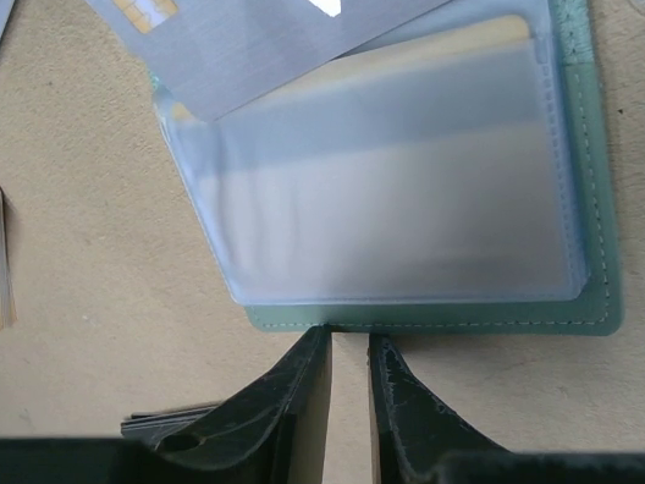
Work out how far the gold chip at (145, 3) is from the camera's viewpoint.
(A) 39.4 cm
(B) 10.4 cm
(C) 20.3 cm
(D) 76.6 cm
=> (B)
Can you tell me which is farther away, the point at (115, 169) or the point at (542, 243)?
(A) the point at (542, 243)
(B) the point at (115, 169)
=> (B)
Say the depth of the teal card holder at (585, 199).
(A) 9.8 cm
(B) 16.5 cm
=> (A)
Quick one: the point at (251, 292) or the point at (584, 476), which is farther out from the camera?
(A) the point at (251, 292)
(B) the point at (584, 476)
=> (A)
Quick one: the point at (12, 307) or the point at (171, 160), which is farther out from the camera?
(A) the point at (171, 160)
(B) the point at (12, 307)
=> (B)
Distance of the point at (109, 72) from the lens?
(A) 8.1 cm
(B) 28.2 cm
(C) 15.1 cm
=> (C)
